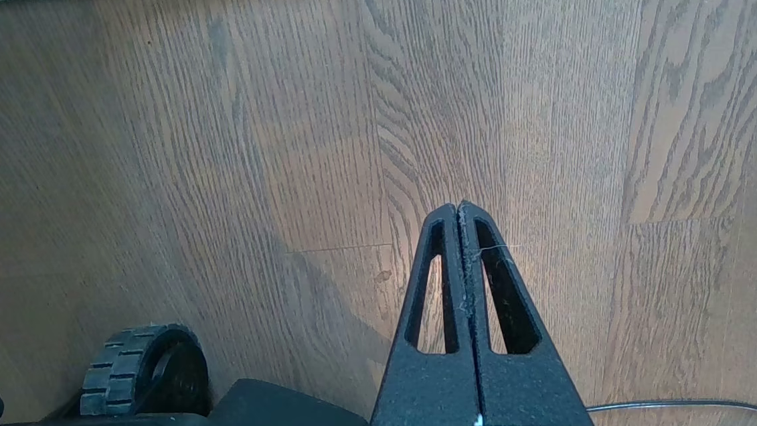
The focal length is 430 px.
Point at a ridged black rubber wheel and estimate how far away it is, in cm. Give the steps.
Pixel: (118, 376)
Edge pixels: (104, 344), (148, 384)
Size in pixels = √((148 - 104)² + (384 - 344)²) = 59 px
Real size ≈ 6.3 cm
Distance = focal length · real size / size in pixels = 430 · 6.3 / 59 = 45.9 cm
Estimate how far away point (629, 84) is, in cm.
40.3
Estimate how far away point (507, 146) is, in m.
0.428
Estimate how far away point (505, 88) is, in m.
0.406
